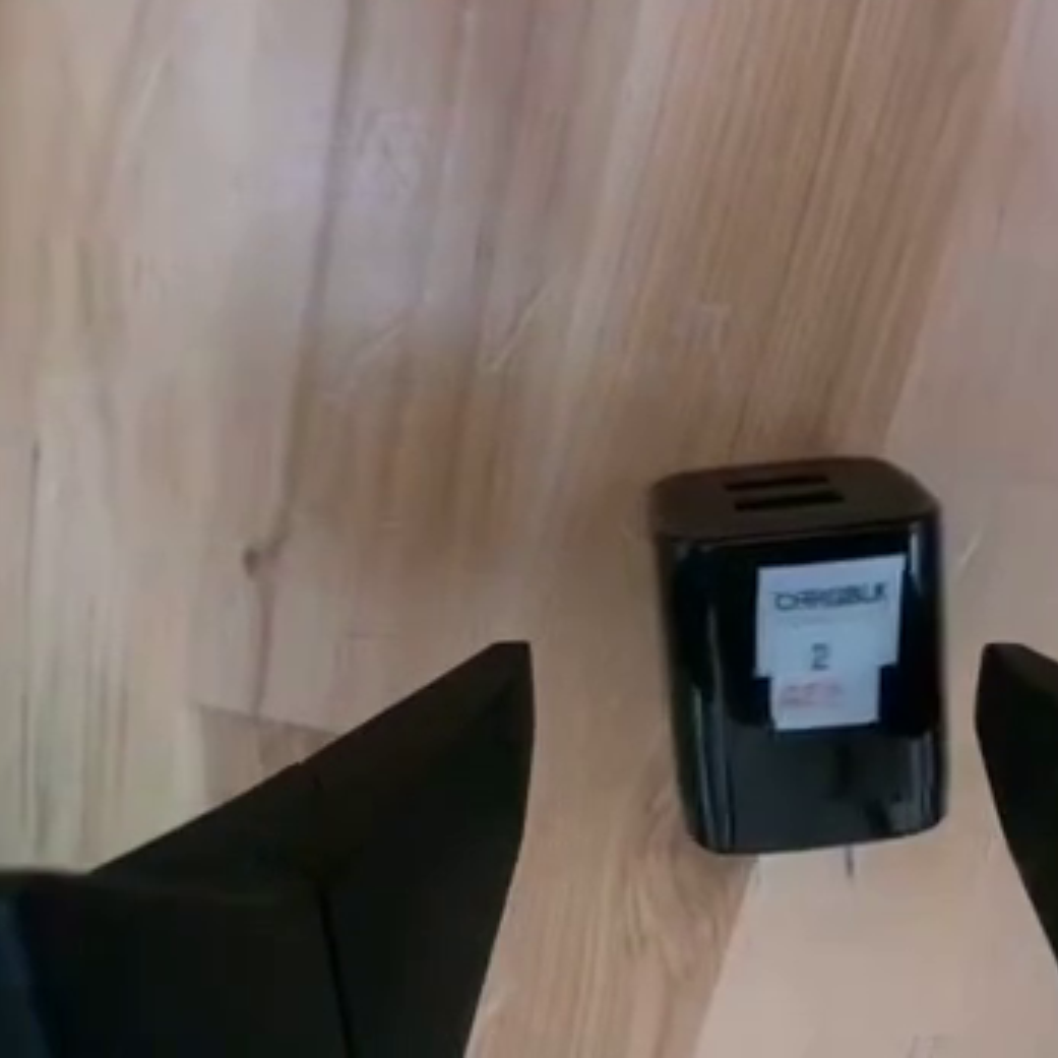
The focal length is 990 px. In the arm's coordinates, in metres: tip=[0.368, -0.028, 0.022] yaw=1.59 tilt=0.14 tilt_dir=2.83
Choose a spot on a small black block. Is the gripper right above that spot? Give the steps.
Small black block: pixel (803, 693)
Where the gripper would land: (762, 692)
Offset right in the picture ≈ 0.004 m
Offset up in the picture ≈ 0.001 m
Picture right, in the arm's axes = (cos(yaw), sin(yaw)) = (cos(1.59), sin(1.59)) = (-0.019, 1.000)
Picture up, in the arm's axes = (-sin(yaw), cos(yaw)) = (-1.000, -0.019)
Move = offset right * picture right + offset up * picture up = 0.004 * (-0.019, 1.000) + 0.001 * (-1.000, -0.019) = (-0.001, 0.004) m
Target = tip + move = (0.368, -0.028) + (-0.001, 0.004) = (0.367, -0.024) m
Distance to move = sqrt((-0.001)^2 + 0.004^2) = 0.004 m
Lined up (within 0.02 m)? 0.004 < 0.02, so yes
